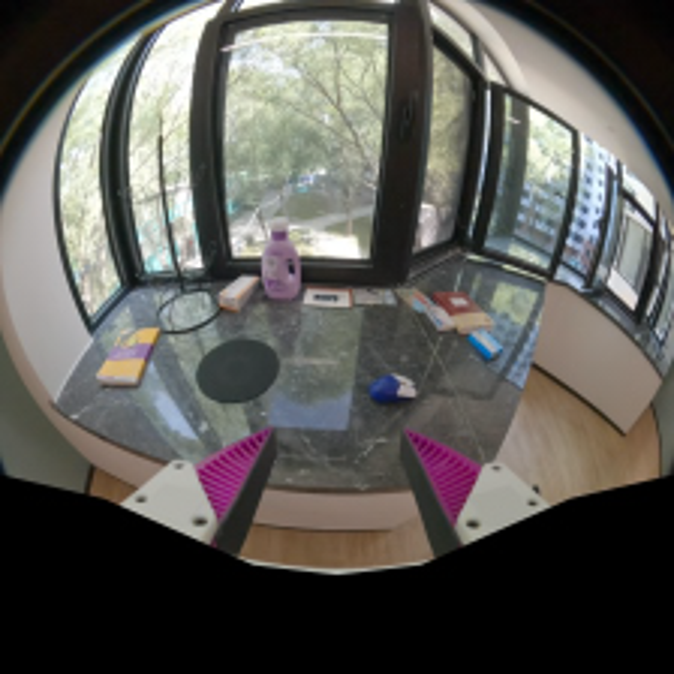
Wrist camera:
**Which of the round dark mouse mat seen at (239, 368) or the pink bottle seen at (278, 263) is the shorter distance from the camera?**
The round dark mouse mat

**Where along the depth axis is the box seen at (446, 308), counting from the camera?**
Approx. 844 millimeters

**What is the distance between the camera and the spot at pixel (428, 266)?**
Approx. 1130 millimeters

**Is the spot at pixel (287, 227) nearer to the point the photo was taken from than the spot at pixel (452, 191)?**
Yep

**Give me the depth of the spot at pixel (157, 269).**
Approx. 952 millimeters

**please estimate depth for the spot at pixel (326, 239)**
Approx. 915 millimeters

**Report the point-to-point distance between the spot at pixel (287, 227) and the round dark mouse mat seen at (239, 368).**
Approx. 436 millimeters

